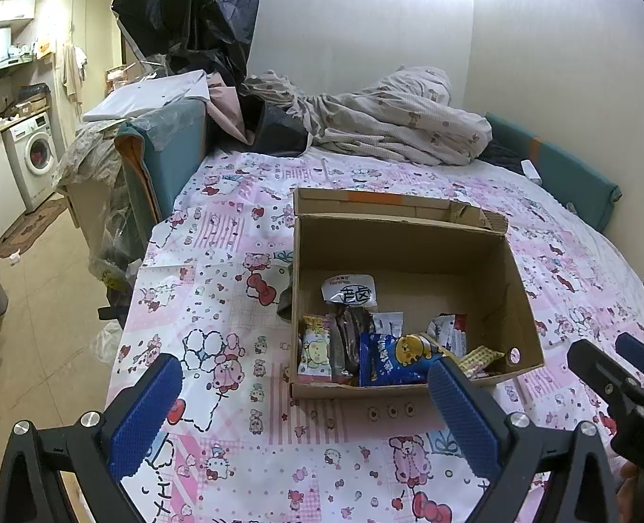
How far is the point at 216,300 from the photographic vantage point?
1.291 feet

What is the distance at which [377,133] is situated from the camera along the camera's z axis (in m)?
0.990

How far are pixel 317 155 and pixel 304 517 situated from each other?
3.273 ft

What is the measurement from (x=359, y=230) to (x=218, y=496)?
325 millimetres

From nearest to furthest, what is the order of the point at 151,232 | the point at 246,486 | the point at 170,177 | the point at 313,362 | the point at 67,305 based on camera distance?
the point at 246,486 < the point at 313,362 < the point at 151,232 < the point at 170,177 < the point at 67,305

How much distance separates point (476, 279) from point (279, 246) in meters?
0.335

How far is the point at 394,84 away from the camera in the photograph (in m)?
1.110

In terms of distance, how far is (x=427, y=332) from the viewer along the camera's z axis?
0.343 metres

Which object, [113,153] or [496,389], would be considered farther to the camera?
[113,153]

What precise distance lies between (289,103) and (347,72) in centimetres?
60.9

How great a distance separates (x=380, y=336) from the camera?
0.310 metres

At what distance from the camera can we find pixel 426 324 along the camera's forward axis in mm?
364

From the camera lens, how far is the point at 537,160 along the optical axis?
1017mm

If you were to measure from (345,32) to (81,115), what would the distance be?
2.654 meters

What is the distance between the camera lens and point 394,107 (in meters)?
0.966

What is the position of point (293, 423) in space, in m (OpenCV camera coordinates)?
(-0.028, 0.170, 0.270)

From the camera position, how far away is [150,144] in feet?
1.385

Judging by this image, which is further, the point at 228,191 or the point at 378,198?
the point at 228,191

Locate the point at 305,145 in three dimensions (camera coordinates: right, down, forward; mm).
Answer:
(-54, -418, 989)

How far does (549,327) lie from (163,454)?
23.03 inches

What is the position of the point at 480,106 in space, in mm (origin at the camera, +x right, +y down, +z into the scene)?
(1001, -971, 1426)

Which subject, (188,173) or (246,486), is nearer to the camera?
(246,486)

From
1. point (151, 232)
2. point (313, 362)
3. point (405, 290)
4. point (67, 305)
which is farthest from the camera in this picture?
point (67, 305)
